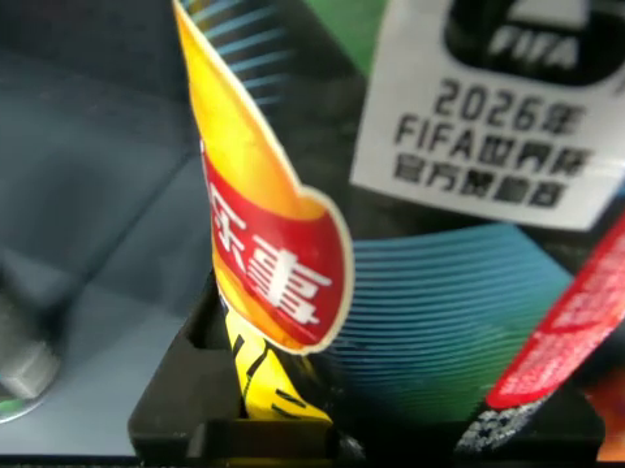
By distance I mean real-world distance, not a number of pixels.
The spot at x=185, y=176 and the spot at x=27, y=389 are 223mm apart.
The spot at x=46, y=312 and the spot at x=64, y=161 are 167mm apart.
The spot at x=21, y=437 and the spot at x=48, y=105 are 323mm apart.
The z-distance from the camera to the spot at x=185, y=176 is 413mm.
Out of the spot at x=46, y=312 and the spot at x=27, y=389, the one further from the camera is the spot at x=46, y=312.
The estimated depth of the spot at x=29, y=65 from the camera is 417mm.
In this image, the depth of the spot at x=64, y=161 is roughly 410mm.
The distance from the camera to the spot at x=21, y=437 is 261mm.
